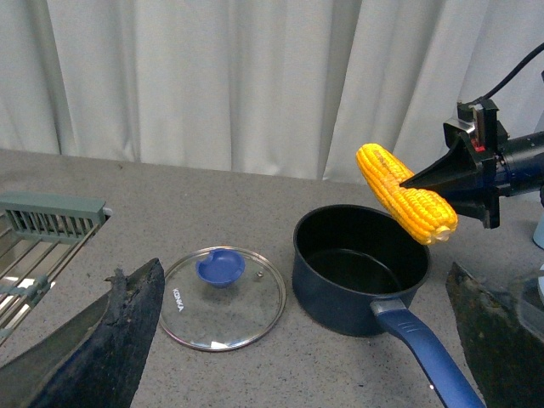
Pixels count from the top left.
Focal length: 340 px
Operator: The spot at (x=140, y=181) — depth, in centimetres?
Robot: That's 68.5 cm.
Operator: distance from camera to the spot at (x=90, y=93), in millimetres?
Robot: 665 mm or so.
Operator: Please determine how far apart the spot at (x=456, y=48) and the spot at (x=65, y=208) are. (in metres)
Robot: 0.720 m or so.
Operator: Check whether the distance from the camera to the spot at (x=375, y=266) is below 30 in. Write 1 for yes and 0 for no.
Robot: 1
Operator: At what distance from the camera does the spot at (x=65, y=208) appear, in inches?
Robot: I'd say 23.4 in.
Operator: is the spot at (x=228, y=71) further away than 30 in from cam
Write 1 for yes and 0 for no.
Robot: 0
